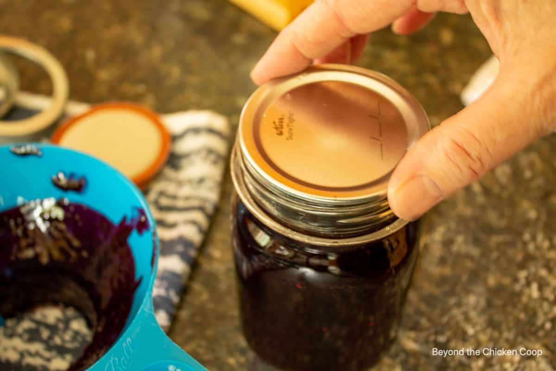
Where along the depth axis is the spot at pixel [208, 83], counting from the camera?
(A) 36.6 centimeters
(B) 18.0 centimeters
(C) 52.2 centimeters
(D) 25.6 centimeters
C
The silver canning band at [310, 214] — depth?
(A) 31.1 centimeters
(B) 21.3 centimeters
A
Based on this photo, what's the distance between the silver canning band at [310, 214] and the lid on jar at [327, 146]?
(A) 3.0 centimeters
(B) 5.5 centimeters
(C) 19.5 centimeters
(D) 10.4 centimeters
A
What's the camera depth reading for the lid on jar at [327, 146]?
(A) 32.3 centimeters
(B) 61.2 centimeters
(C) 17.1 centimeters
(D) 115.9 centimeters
A
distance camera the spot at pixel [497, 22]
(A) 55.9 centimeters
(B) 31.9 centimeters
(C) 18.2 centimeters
B
